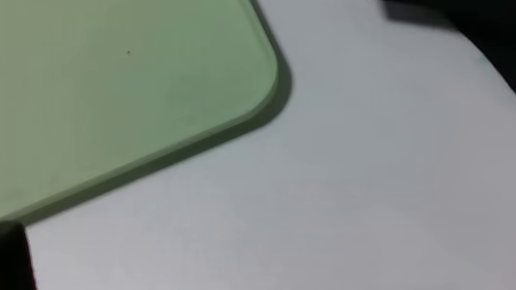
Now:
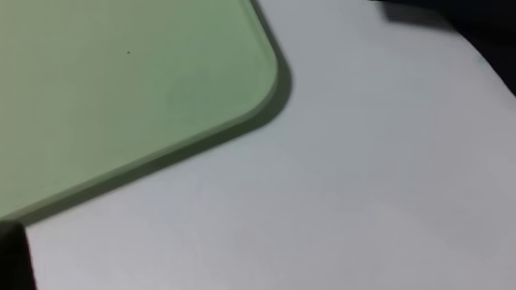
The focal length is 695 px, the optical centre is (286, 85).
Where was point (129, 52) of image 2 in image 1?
[128, 51]
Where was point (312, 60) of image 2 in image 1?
[312, 59]
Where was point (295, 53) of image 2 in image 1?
[295, 52]
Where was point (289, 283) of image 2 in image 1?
[289, 284]
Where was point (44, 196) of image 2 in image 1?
[43, 196]
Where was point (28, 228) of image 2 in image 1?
[27, 228]
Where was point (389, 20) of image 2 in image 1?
[390, 19]
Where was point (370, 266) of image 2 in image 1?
[371, 267]
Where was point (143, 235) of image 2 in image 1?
[143, 235]
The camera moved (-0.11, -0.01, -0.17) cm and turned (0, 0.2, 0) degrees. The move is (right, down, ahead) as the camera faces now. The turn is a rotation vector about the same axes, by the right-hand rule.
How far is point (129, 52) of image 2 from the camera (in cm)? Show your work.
Match in image 1: (128, 51)
Lens distortion: small
With the camera's turn undone = (128, 51) rotated by (0, -0.2, 0) degrees = (125, 51)
Shift in x = 125 - 129 = -4 px, too small to triangulate
Estimated depth: about 43.8 cm
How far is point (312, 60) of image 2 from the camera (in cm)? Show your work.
Match in image 1: (312, 59)
Lens distortion: small
With the camera's turn undone = (312, 59) rotated by (0, -0.2, 0) degrees = (310, 59)
Shift in x = 310 - 312 = -2 px, too small to triangulate
Estimated depth: about 42.0 cm
